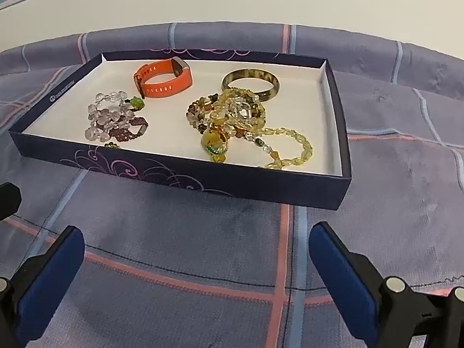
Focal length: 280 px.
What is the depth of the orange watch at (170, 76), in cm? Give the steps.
Physical size ≈ 6.0 cm
Opposite edges: (136, 86), (190, 71)
Size in pixels = √((190 - 136)² + (86 - 71)²) = 56 px
Distance from the camera = focal length × physical size / size in pixels = 280 × 6.0 / 56 = 30.0 cm
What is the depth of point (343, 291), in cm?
7.4
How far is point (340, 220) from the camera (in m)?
0.159
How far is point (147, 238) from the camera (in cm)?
16.8
